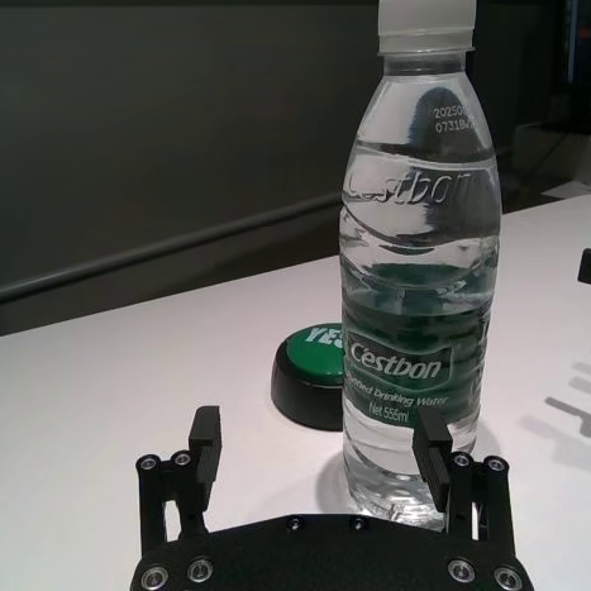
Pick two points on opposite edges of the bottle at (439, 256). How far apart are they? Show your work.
True size ≈ 6.1 cm
Edges: (340, 249), (496, 260)
Apparent size = sqrt((496 - 340)^2 + (260 - 249)^2) = 156 px
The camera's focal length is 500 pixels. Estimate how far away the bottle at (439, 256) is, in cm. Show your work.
Distance from the camera = focal length * true size / apparent size = 500 * 6.1 / 156 = 19.6 cm
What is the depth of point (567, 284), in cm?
47.0
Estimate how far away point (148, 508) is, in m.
0.128
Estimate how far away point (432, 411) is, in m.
0.164
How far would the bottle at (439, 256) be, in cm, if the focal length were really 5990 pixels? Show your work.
Distance from the camera = focal length * true size / apparent size = 5990 * 6.1 / 156 = 234.2 cm
